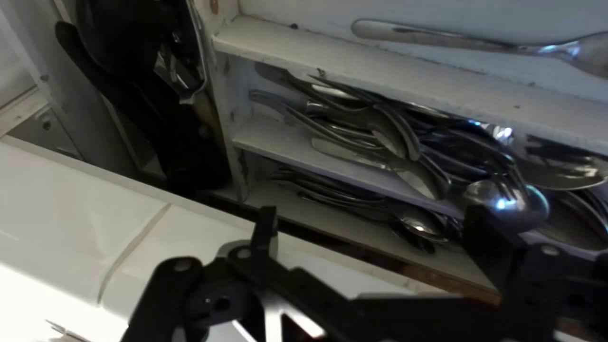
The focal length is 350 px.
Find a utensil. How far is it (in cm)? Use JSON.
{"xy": [410, 170], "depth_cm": 24.2}
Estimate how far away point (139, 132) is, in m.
0.33
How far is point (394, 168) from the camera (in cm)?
24.8
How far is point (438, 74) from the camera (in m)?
0.20
